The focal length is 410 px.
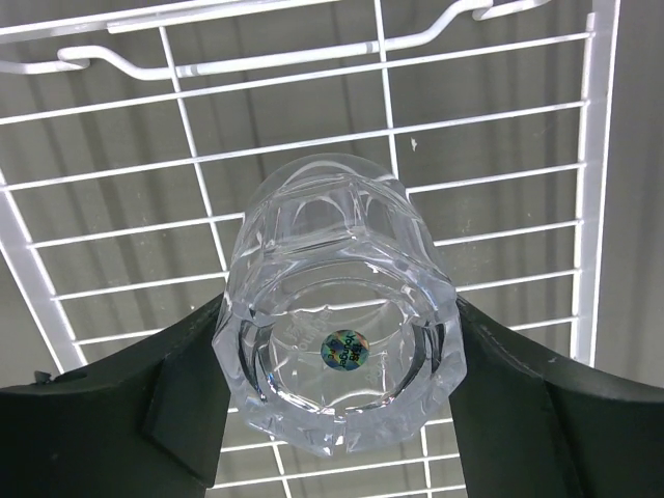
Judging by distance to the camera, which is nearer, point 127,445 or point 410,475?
point 127,445

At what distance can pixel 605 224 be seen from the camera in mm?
232

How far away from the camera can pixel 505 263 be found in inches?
9.28

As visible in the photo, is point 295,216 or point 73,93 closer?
point 295,216

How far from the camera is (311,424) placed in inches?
4.46

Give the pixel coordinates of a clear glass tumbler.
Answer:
[332,239]

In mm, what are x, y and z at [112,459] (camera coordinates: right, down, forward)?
(-38, 35, 67)

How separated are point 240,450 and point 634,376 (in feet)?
0.87

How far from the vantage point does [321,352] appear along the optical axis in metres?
0.11

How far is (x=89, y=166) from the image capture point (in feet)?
0.69

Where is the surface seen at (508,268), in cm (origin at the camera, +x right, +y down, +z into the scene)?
(10.1, 1.1, 23.7)

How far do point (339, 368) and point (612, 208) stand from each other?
0.20 metres

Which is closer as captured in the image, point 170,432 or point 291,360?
point 170,432

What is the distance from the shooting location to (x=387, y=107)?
19.8 cm

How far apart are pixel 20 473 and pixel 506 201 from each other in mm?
227

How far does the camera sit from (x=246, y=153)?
0.681 ft

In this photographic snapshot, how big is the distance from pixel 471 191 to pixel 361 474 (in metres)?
0.20

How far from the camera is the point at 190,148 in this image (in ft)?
0.69
